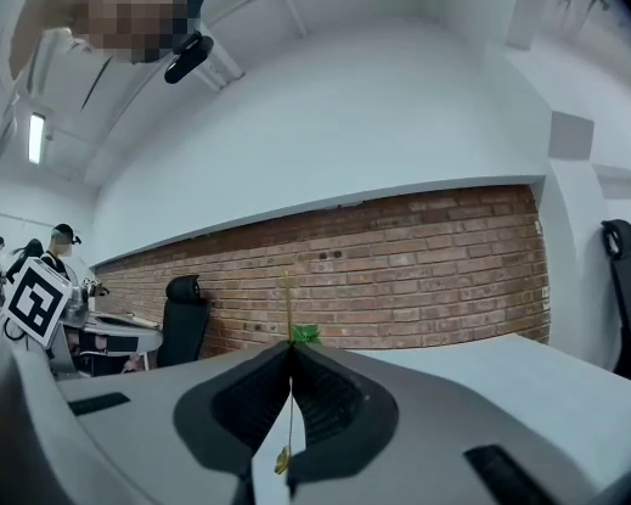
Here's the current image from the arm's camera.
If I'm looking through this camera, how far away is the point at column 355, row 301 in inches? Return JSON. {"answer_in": 31.6}
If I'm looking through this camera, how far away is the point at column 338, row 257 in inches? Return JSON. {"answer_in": 33.6}
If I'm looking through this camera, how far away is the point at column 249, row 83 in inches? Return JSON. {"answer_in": 42.0}
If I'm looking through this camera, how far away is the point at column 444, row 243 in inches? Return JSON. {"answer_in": 28.6}
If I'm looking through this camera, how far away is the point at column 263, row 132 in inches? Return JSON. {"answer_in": 36.5}
